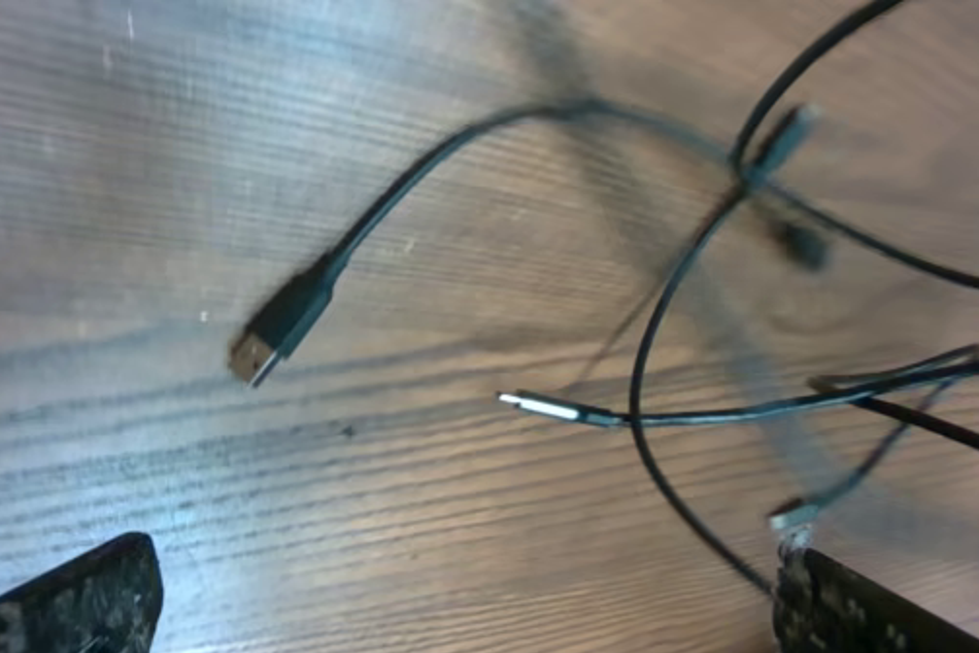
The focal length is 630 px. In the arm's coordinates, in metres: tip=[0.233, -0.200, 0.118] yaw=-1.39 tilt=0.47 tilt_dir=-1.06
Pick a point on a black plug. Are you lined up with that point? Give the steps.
Black plug: pixel (267, 354)
Where the gripper would land: (301, 342)
Gap right in the image ≈ -0.012 m
Gap up in the image ≈ -0.003 m
Image right, in the arm's axes = (cos(yaw), sin(yaw)) = (cos(-1.39), sin(-1.39)) = (0.180, -0.984)
Image up, in the arm's axes = (-sin(yaw), cos(yaw)) = (0.984, 0.180)
Move = gap right × image right + gap up × image up = -0.012 × (0.180, -0.984) + (-0.003) × (0.984, 0.180) = (-0.005, 0.011) m
New position = tip + move = (0.233, -0.200) + (-0.005, 0.011) = (0.228, -0.189) m
Length of the move = √((-0.005)² + 0.011²) = 0.012 m
Lined up (within 0.02 m)? 0.012 < 0.02, so yes
